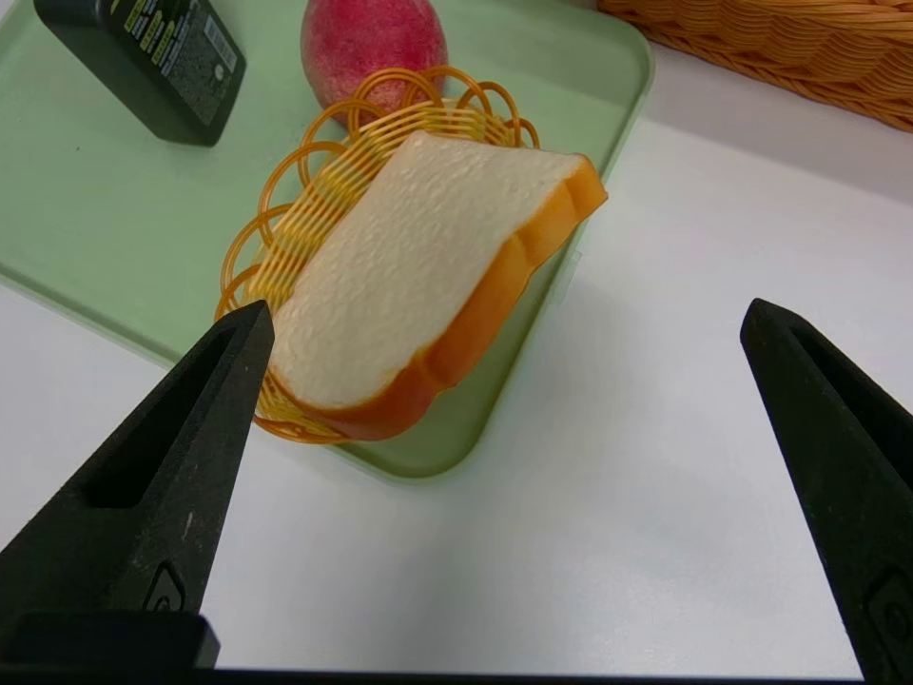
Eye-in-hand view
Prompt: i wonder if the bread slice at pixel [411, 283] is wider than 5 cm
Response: yep

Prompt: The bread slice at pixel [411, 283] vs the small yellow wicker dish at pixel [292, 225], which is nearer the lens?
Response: the bread slice

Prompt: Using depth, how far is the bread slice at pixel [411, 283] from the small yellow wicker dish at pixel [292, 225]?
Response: 0.082 m

